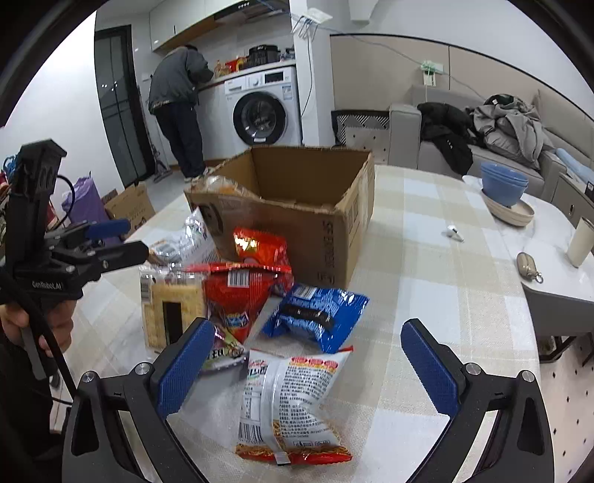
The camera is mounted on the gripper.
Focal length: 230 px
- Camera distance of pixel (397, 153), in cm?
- 125.9 cm.
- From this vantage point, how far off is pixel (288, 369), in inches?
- 5.5 in.
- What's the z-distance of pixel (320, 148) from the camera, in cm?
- 29.5 cm.
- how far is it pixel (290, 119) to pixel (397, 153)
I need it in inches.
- 33.6 in.
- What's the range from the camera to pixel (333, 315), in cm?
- 18.5 cm.
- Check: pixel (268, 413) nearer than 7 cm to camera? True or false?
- False.
